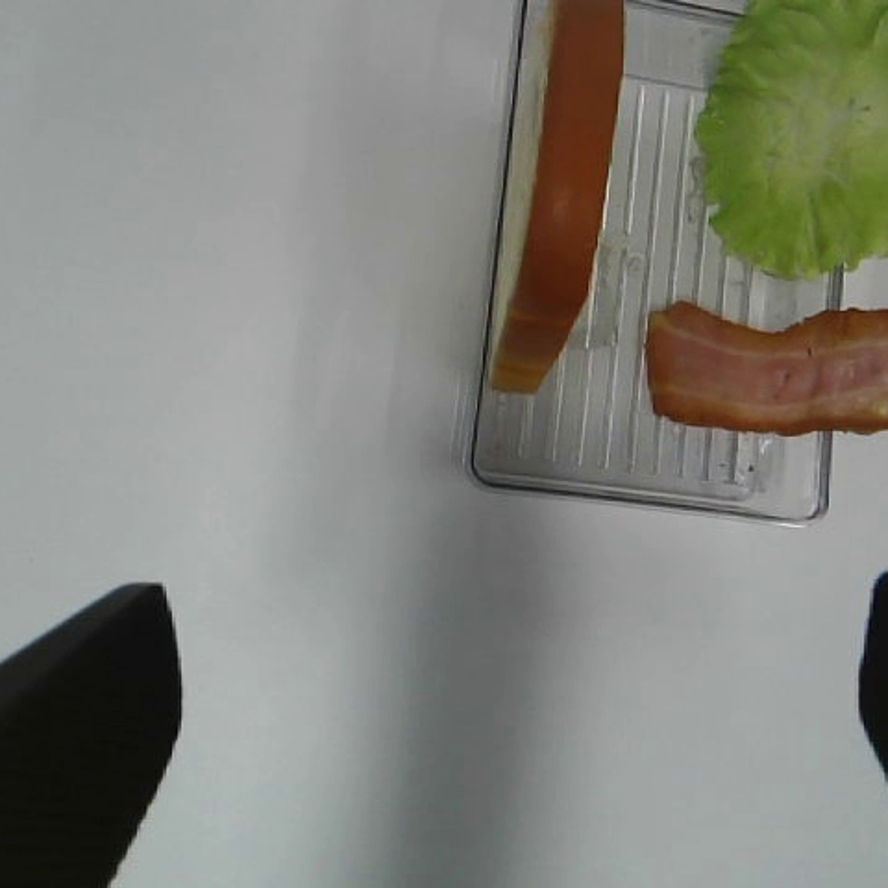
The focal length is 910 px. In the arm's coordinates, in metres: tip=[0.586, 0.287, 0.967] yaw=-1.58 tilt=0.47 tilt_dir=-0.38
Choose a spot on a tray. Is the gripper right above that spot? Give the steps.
Tray: pixel (587, 435)
Spot straight below the gripper: (397, 526)
Error right in the image ≈ 0.076 m
Error up in the image ≈ 0.036 m
Image right, in the arm's axes = (cos(yaw), sin(yaw)) = (cos(-1.58), sin(-1.58)) = (-0.009, -1.000)
Image up, in the arm's axes = (-sin(yaw), cos(yaw)) = (1.000, -0.009)
Move = error right × image right + error up × image up = 0.076 × (-0.009, -1.000) + 0.036 × (1.000, -0.009) = (0.035, -0.076) m
New position = tip + move = (0.586, 0.287) + (0.035, -0.076) = (0.621, 0.211) m
Length of the move = √(0.035² + (-0.076)²) = 0.084 m
Lined up (within 0.02 m)? 0.084 ≥ 0.02, so no
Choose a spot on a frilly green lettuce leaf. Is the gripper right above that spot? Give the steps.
Frilly green lettuce leaf: pixel (842, 119)
Spot straight below the gripper: (397, 526)
Error right in the image ≈ 0.159 m
Error up in the image ≈ 0.154 m
Image right, in the arm's axes = (cos(yaw), sin(yaw)) = (cos(-1.58), sin(-1.58)) = (-0.009, -1.000)
Image up, in the arm's axes = (-sin(yaw), cos(yaw)) = (1.000, -0.009)
Move = error right × image right + error up × image up = 0.159 × (-0.009, -1.000) + 0.154 × (1.000, -0.009) = (0.153, -0.160) m
New position = tip + move = (0.586, 0.287) + (0.153, -0.160) = (0.739, 0.127) m
Length of the move = √(0.153² + (-0.160)²) = 0.221 m
Lined up (within 0.02 m)? 0.221 ≥ 0.02, so no
